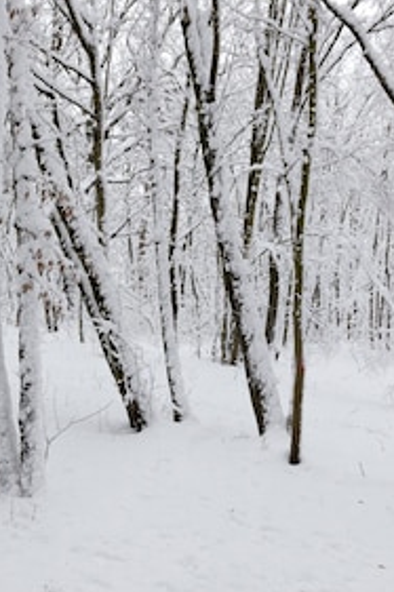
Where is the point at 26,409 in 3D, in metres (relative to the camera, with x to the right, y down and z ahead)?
(-1.44, 0.96, 5.33)

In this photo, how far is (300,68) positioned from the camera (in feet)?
22.8

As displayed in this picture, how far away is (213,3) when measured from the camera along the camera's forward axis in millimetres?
7150

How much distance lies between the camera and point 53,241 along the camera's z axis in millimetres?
5170

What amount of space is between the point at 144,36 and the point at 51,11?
313 cm

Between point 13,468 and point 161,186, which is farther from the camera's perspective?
point 161,186

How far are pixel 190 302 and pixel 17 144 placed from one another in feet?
62.5

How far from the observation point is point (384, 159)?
785 centimetres

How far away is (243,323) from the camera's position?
7.37 m

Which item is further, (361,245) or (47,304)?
(361,245)

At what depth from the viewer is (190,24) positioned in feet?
23.4

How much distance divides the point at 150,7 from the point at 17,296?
490cm

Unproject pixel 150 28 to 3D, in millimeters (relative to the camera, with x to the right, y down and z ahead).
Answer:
(-618, -3390, 8556)

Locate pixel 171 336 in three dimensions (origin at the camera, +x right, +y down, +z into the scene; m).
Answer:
(-0.32, 0.50, 7.83)

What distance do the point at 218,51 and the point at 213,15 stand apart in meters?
0.35

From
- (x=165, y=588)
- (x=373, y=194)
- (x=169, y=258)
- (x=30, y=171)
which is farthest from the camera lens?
(x=169, y=258)

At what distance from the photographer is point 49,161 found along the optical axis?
21.8 feet

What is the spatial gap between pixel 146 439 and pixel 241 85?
8.38 metres

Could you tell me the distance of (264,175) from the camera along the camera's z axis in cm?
1129

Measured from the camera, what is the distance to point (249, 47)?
9.62 meters

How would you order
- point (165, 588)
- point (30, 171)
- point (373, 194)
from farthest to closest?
1. point (373, 194)
2. point (30, 171)
3. point (165, 588)

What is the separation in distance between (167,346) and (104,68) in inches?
196
